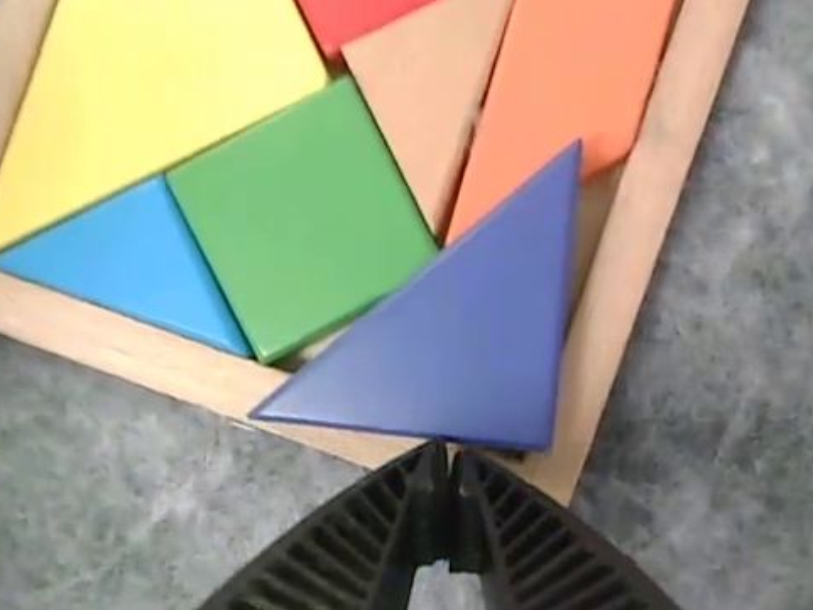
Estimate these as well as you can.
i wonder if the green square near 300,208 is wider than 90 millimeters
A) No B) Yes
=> A
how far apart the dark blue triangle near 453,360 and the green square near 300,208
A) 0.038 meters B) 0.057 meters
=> A
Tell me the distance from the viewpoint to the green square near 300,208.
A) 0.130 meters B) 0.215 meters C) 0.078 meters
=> A
